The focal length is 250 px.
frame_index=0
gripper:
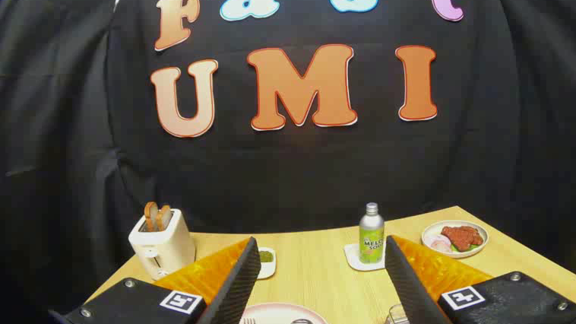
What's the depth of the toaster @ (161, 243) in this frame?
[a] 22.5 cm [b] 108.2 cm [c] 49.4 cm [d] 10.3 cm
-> c
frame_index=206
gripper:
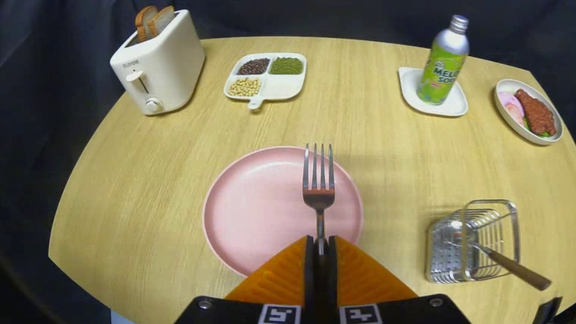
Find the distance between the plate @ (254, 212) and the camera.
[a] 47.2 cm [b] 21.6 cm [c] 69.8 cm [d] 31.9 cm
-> d
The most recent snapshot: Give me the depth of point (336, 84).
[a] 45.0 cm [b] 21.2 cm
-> a
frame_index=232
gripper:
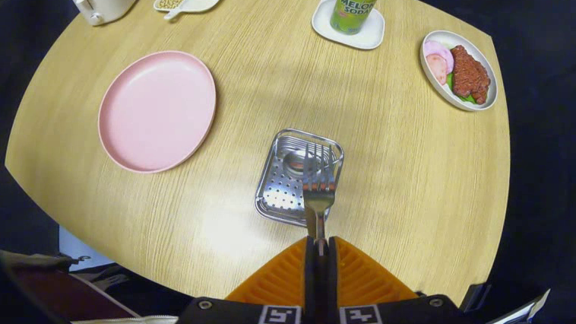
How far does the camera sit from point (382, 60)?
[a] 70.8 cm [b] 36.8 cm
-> b
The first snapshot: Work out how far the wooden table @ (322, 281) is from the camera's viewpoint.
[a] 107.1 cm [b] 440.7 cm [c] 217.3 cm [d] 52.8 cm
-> d
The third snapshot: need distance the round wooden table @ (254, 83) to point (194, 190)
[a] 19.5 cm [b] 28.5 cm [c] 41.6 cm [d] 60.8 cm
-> a
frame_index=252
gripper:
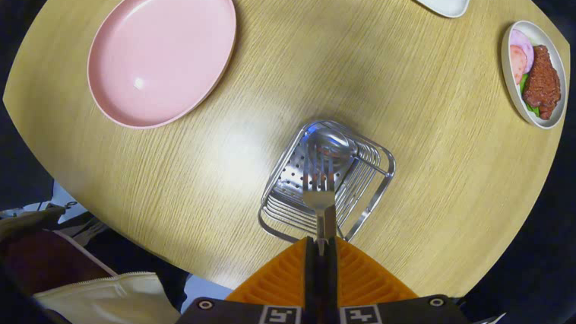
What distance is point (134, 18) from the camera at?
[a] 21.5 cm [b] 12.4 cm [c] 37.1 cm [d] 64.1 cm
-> a
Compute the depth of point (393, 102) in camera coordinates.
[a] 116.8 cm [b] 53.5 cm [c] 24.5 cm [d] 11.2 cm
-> c
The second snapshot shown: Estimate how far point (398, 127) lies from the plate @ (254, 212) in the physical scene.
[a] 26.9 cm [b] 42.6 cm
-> a
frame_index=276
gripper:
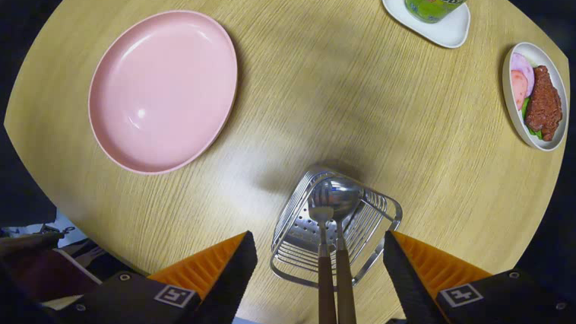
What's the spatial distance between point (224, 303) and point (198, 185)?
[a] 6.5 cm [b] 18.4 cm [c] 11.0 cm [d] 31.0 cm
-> b
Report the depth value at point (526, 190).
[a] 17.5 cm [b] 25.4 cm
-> b
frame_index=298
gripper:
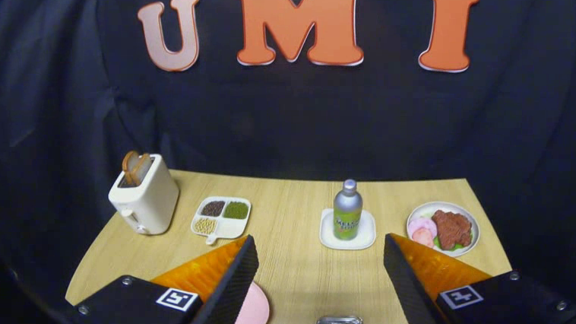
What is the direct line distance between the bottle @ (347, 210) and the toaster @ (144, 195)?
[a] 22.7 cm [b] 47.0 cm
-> b
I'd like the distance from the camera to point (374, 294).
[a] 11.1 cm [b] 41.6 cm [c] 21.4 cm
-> b
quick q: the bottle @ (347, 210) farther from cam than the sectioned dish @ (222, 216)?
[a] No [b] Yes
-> a
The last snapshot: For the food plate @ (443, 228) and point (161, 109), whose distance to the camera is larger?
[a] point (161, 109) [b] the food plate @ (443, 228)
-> a
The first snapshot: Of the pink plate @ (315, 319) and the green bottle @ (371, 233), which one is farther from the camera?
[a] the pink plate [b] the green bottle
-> b
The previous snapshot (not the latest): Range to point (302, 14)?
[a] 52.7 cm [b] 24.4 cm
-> b
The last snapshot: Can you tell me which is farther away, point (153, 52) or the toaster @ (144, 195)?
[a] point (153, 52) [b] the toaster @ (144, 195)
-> a
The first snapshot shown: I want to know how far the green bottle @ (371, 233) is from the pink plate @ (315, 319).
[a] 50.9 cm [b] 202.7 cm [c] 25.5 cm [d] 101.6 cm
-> c
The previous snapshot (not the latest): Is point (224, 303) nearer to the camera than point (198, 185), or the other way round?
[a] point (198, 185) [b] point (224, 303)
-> b
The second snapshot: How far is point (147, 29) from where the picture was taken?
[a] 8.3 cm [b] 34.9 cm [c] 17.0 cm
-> b
